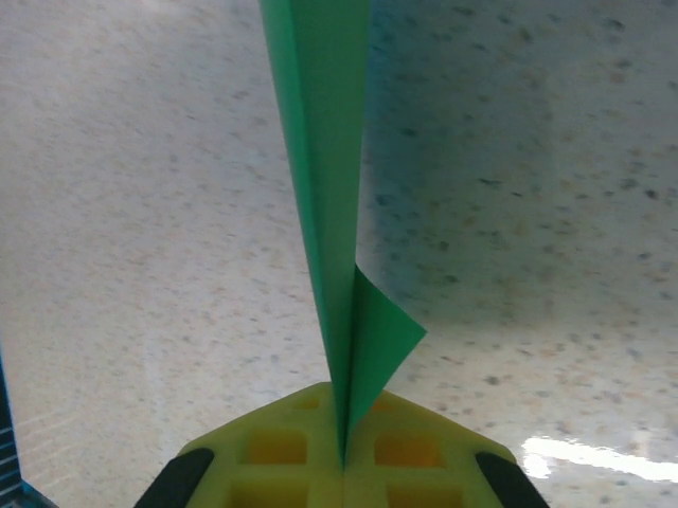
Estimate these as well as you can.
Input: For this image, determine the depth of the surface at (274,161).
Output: 18.6 cm
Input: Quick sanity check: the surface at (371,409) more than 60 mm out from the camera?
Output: yes
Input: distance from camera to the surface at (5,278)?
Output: 43.4 cm
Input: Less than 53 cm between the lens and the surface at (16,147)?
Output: yes
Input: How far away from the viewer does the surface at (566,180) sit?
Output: 11.9 cm
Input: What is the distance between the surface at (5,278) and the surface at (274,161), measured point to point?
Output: 41.5 cm
